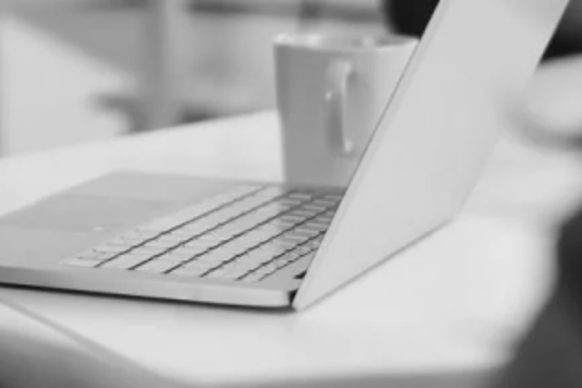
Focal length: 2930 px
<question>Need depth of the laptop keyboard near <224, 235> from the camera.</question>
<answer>82.1 inches</answer>
